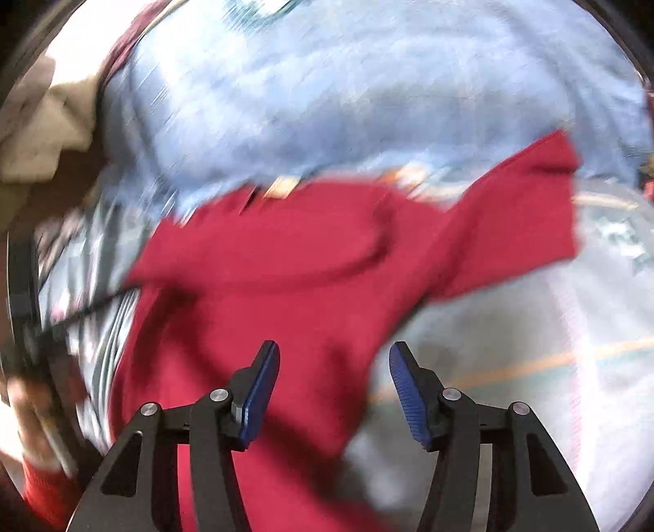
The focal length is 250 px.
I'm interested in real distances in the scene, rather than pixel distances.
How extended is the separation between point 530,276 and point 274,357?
7.58 inches

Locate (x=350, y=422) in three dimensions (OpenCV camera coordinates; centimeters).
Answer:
(1.1, 9.1, 13.7)

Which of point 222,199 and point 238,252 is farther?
point 222,199

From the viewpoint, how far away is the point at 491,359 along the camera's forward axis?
0.133 meters

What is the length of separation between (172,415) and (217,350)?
0.126m

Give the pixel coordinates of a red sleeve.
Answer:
(49, 492)

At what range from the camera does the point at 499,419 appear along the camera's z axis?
61 millimetres

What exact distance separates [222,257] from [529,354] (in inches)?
10.55

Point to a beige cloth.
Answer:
(45, 135)

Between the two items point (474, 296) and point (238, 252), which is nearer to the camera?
point (474, 296)

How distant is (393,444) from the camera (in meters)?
0.122

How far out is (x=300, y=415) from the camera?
5.52 inches

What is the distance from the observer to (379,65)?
0.746 ft

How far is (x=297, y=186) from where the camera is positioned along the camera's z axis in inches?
12.27

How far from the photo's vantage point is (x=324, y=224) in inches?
8.52

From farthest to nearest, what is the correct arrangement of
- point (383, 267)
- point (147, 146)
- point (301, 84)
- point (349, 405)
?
point (147, 146)
point (301, 84)
point (383, 267)
point (349, 405)

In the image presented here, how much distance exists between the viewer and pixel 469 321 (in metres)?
0.153

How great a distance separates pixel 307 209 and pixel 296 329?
0.436 feet

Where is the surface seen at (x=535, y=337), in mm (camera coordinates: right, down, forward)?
(141, 43, 129)
